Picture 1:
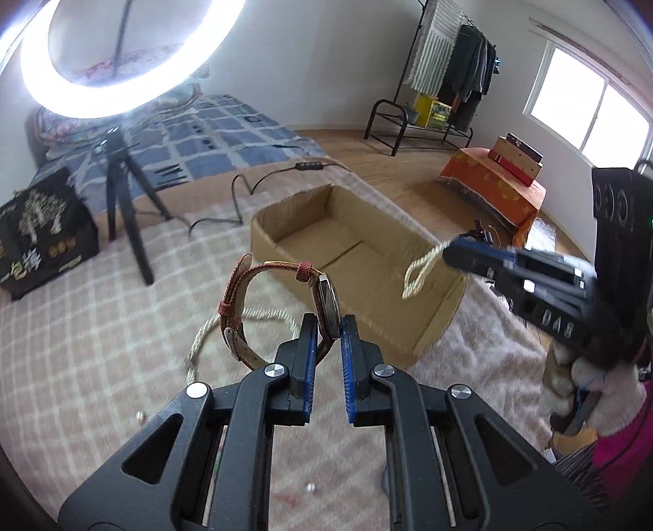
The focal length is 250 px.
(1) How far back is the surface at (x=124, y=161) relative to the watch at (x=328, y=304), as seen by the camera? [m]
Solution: 0.103
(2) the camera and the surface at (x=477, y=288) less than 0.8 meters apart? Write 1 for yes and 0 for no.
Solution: 1
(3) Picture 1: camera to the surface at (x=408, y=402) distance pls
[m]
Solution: 0.061
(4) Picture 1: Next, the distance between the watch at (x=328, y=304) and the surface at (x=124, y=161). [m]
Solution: 0.299
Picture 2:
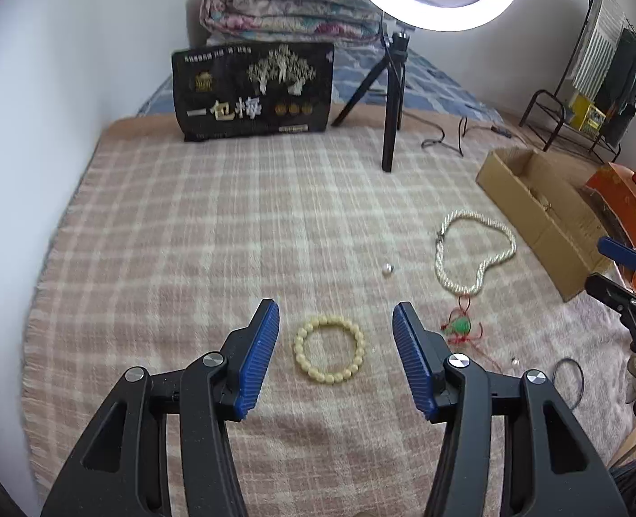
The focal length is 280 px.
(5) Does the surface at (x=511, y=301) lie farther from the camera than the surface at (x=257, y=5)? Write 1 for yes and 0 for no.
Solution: 0
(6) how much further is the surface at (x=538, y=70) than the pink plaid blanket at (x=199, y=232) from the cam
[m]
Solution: 0.928
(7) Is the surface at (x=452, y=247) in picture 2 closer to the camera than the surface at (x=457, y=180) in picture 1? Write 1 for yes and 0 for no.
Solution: 1
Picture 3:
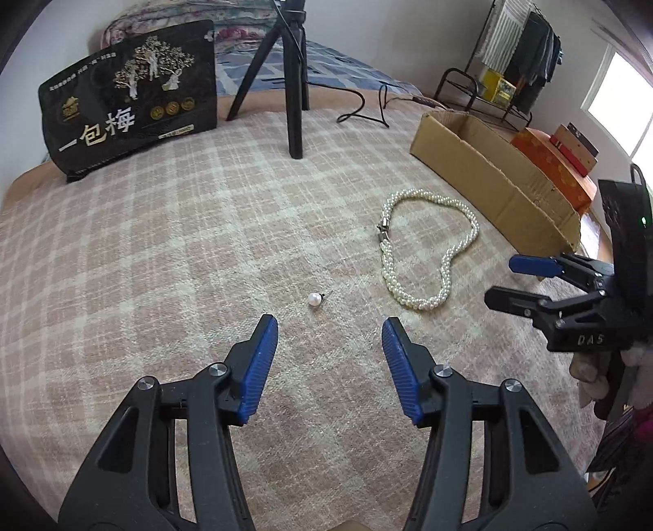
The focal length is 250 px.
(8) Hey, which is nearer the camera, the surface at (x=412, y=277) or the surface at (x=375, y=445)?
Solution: surface at (x=375, y=445)
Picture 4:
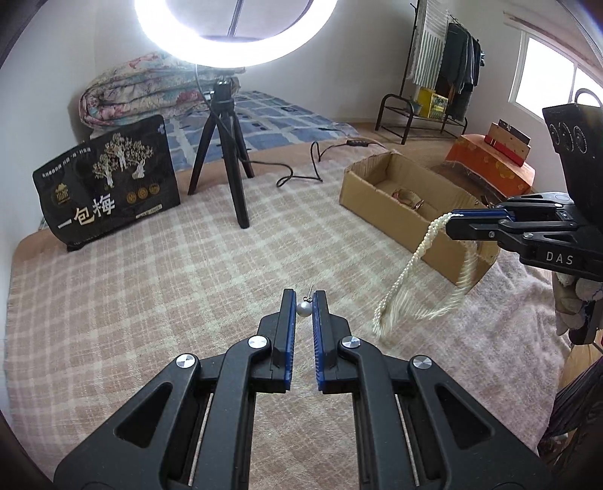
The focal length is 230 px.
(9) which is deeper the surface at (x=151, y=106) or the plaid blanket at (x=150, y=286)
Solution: surface at (x=151, y=106)
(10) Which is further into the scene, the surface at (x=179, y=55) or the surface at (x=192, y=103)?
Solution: surface at (x=192, y=103)
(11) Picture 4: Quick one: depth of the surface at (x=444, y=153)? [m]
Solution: 1.725
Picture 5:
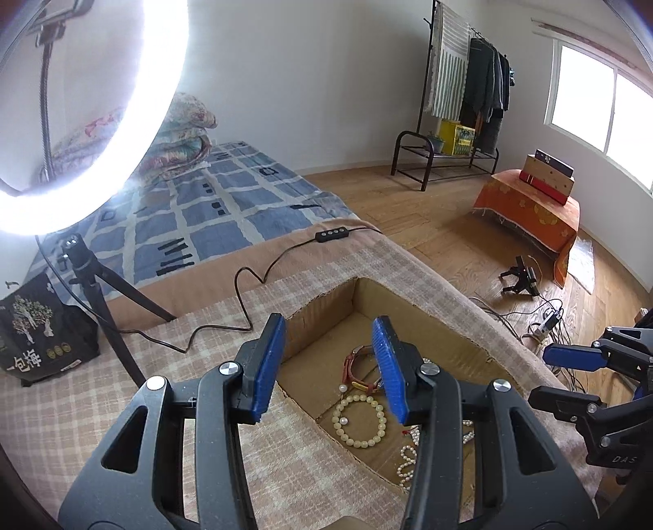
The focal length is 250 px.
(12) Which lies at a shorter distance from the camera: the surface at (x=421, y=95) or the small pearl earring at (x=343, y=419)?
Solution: small pearl earring at (x=343, y=419)
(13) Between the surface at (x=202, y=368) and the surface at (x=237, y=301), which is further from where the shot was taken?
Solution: surface at (x=237, y=301)
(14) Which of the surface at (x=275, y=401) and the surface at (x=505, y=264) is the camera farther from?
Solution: surface at (x=505, y=264)
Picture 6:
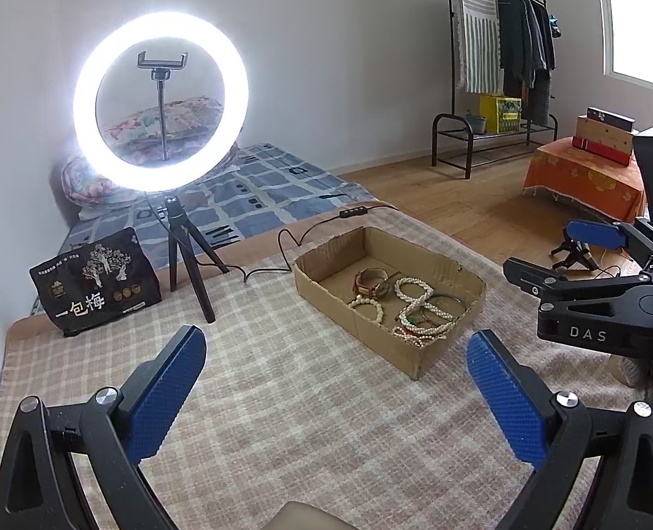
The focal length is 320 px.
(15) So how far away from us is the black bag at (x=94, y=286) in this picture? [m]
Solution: 0.447
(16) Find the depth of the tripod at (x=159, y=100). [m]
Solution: 0.346
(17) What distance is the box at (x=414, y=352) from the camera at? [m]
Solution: 0.335
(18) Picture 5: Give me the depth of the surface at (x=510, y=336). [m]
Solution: 0.311
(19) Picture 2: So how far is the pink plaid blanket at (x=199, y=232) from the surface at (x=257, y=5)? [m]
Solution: 0.917
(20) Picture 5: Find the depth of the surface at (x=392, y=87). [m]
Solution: 1.575
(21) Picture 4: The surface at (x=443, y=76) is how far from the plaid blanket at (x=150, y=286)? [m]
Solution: 2.546
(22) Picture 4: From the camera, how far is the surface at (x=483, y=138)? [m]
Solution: 1.394
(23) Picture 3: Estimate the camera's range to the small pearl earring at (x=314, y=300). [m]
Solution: 0.162
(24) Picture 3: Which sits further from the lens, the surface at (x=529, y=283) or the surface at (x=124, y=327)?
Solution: surface at (x=529, y=283)
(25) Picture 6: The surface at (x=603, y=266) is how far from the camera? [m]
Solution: 0.945
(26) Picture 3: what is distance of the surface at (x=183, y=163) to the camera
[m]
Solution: 0.222
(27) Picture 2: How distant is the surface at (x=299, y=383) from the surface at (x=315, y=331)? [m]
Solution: 0.048
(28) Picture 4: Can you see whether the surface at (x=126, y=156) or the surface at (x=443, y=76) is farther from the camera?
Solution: surface at (x=443, y=76)
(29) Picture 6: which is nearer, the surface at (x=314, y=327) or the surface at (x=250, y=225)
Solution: surface at (x=314, y=327)
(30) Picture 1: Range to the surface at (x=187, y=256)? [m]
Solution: 0.310
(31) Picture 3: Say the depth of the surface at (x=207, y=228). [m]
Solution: 0.180
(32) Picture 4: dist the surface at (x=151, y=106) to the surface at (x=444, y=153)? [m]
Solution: 2.174
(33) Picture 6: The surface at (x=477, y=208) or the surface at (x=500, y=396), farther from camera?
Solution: surface at (x=477, y=208)
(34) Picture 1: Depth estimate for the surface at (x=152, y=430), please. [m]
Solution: 0.045
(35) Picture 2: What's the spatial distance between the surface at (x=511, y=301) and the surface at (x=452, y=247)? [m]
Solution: 0.100
